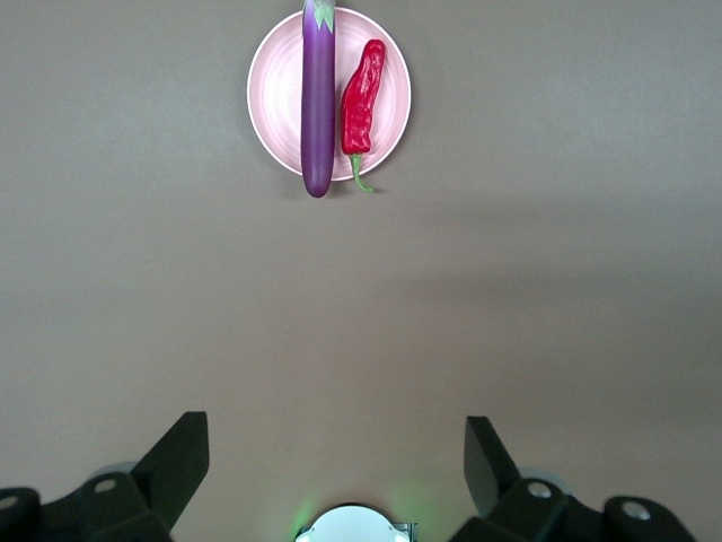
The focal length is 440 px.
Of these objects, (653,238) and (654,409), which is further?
(654,409)

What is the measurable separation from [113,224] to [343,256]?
1.042 feet

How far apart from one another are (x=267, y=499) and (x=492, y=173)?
61.2cm

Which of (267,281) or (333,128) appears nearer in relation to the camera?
(333,128)

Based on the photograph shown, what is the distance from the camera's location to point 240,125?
0.562 meters

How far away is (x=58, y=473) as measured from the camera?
0.696 m

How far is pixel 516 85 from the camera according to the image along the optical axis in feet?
1.798

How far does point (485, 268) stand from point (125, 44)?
0.545 meters

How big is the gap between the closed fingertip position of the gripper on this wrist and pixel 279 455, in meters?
0.582

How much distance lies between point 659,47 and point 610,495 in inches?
26.07

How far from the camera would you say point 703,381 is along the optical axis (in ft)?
2.151

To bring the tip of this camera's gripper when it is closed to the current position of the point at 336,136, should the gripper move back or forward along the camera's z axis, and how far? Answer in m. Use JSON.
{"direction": "forward", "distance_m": 0.397}

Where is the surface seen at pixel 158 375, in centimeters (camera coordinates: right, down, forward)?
(-30.9, 14.9, 65.2)

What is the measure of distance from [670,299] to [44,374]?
928 mm

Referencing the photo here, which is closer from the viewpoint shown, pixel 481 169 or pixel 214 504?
pixel 481 169

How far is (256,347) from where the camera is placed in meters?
0.641

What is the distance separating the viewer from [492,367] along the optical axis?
0.649 metres

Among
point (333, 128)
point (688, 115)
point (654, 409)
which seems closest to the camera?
point (333, 128)

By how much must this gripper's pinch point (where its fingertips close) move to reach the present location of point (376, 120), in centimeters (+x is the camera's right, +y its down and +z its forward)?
(2.5, -25.9, 38.8)

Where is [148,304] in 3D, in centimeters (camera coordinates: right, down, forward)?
(-31.0, 4.1, 62.3)

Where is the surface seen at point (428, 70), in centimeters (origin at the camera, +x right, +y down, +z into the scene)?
(7.9, -25.7, 54.5)

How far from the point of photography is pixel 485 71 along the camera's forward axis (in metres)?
0.544

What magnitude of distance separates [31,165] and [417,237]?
1.717 feet

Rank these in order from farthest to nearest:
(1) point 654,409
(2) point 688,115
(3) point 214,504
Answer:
(3) point 214,504 → (1) point 654,409 → (2) point 688,115

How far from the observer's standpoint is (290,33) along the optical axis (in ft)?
1.714

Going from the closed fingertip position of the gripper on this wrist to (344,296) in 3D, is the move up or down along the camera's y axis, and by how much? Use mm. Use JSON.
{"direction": "up", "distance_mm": 33}

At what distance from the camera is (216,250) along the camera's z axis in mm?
603
